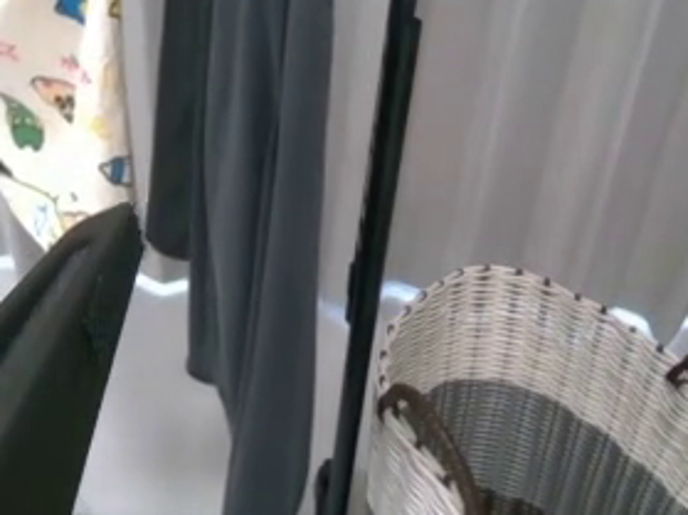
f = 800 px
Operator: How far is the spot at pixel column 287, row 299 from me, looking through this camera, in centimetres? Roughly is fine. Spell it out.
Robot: Forty-nine centimetres
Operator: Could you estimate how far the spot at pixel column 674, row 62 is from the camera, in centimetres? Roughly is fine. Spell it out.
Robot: One hundred twenty-six centimetres
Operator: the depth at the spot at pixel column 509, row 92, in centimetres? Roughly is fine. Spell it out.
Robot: One hundred thirty centimetres
